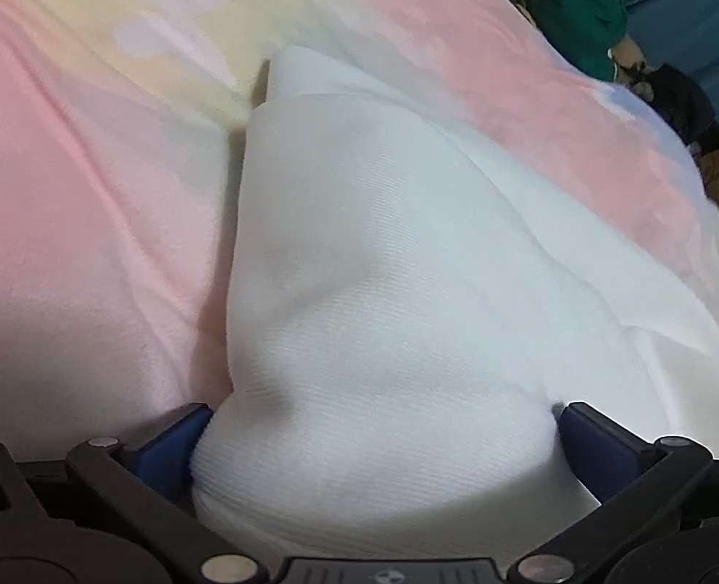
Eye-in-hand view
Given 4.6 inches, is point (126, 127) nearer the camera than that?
No.
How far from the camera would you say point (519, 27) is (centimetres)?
46.7 centimetres.
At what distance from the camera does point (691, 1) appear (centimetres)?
133.2 centimetres.
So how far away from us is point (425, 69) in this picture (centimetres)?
34.7 centimetres.
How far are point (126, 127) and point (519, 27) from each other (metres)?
0.424 metres.
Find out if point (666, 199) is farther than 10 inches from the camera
Yes.
